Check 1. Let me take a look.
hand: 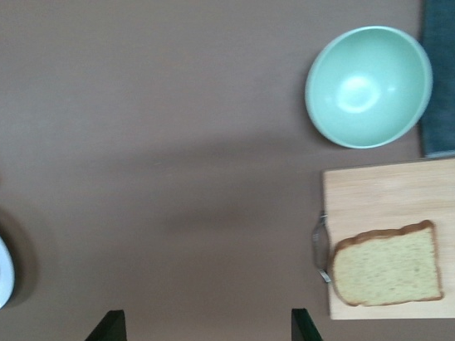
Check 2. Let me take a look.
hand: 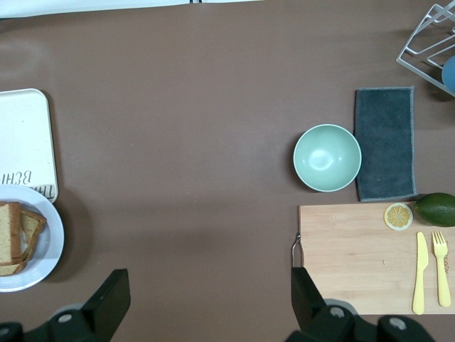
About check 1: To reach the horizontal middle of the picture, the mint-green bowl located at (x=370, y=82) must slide left.
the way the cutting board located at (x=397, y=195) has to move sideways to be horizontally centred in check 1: left.
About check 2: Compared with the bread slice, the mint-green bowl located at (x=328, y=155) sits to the right in the photo.
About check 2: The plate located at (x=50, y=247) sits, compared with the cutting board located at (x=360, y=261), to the left in the photo.
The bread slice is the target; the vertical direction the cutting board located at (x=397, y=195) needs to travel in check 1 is down.
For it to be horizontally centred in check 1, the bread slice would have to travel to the left.
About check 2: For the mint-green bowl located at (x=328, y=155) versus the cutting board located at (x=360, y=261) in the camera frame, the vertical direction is up.
